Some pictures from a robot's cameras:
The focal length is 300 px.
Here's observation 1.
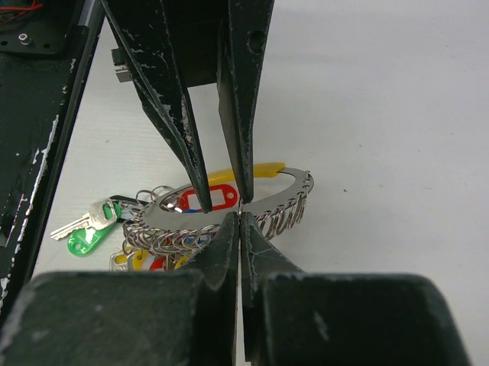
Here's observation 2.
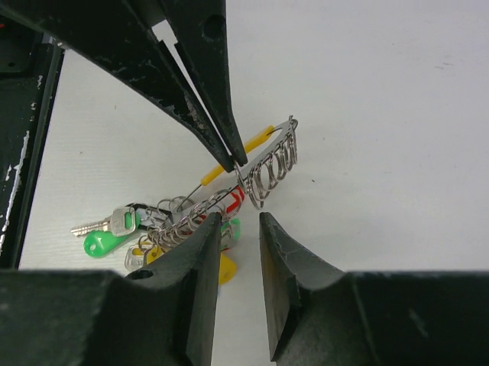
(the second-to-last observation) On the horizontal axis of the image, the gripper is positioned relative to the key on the right.
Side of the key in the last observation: left.
